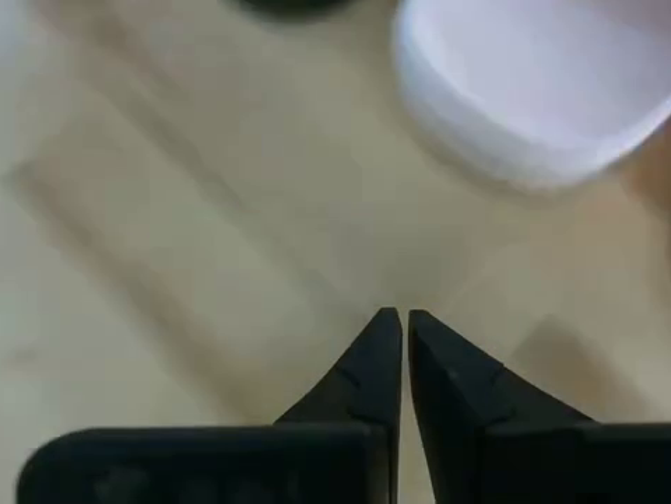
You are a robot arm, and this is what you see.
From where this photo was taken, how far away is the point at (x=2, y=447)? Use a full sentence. Along the camera's viewing axis, the point at (x=2, y=447) is 140 mm out.
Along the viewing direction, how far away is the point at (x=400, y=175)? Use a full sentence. From where the picture was taken, the point at (x=400, y=175) is about 141 mm away.
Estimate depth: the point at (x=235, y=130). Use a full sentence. The picture puts the point at (x=235, y=130) at a depth of 149 mm.
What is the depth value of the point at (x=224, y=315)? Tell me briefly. The point at (x=224, y=315) sits 140 mm from the camera.
